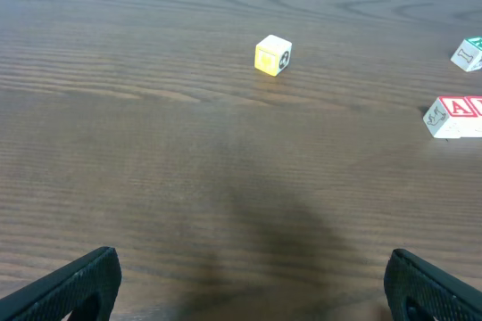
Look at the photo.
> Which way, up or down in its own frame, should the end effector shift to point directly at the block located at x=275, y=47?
It's up in the gripper's frame.
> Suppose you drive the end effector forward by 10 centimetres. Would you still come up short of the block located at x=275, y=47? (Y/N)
Y
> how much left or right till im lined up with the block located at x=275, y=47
Looks like 1.1 inches right.
